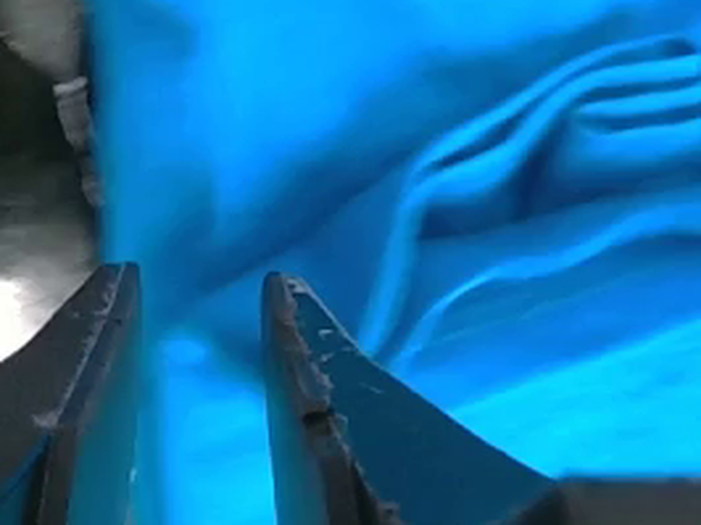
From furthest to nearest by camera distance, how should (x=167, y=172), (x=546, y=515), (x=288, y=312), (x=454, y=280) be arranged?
(x=454, y=280)
(x=167, y=172)
(x=288, y=312)
(x=546, y=515)

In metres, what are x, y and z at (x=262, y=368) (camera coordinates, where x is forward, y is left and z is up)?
(0.181, 0.016, -0.018)

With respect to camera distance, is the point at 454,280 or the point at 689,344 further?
the point at 689,344

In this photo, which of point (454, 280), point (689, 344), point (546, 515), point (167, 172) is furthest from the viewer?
point (689, 344)

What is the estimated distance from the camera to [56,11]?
6.22 inches

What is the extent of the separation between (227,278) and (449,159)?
0.156 ft

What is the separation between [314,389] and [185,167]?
0.07 meters

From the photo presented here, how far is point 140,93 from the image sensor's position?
0.535 ft

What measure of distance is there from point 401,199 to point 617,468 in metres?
0.09

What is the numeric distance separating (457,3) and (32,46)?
0.255ft

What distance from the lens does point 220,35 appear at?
16.5 centimetres

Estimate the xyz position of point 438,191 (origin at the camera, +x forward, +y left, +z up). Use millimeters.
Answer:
(193, -16, 13)

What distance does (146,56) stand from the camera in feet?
0.53

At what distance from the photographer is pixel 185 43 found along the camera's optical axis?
0.16m

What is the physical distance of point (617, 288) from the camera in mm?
217

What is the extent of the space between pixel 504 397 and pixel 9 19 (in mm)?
122

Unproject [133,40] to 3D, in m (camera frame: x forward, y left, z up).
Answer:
(0.160, 0.035, 0.036)

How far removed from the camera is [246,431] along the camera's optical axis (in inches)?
7.34

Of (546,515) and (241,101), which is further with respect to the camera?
(241,101)

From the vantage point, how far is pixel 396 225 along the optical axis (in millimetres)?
185

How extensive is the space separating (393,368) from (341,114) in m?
0.05

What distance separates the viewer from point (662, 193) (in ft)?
0.72

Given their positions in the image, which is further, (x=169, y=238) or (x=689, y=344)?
(x=689, y=344)
